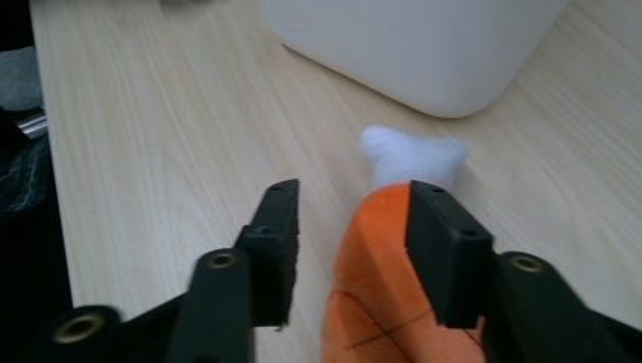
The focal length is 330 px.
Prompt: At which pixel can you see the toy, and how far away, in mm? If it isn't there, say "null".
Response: x=379, y=279, 118 millimetres

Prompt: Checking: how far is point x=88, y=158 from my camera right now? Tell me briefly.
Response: In camera coordinates, point x=88, y=158 has a depth of 213 millimetres.

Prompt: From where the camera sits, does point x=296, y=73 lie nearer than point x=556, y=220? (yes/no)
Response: no

